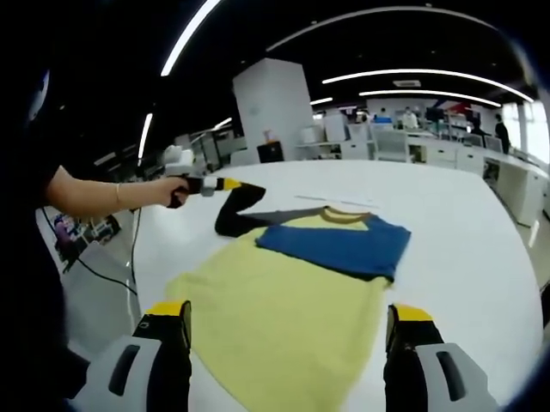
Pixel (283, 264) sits 32.4 cm from the camera.
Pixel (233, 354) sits 18.2 cm from the camera.
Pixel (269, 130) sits 285.1 cm from the camera.
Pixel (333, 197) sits 54.5 cm from the camera.
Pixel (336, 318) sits 20.4 cm from the camera.
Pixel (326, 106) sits 464.1 cm from the camera.
